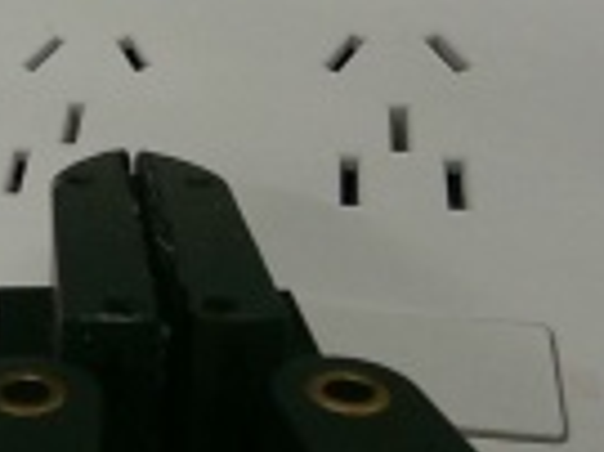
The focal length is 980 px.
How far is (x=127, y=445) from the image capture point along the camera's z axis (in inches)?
3.03

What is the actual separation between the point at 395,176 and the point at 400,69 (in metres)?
0.019

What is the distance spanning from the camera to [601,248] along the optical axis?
0.404ft

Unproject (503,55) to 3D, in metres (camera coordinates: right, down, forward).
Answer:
(0.026, -0.023, 0.142)

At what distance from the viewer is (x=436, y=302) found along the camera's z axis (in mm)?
118

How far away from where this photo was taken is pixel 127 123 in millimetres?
134

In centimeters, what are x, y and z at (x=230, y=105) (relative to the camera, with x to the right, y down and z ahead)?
(-1.0, -1.7, 13.6)

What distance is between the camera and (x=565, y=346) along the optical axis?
0.378 ft

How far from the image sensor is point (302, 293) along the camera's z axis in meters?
0.116

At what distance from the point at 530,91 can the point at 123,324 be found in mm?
80

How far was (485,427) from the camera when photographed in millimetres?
109

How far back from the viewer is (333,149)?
0.131 metres

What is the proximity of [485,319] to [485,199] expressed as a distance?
0.018 meters

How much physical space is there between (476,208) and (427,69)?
0.079ft

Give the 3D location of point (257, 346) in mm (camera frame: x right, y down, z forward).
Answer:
(-4, 9, 77)

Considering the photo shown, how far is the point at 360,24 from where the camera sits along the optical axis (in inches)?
5.73
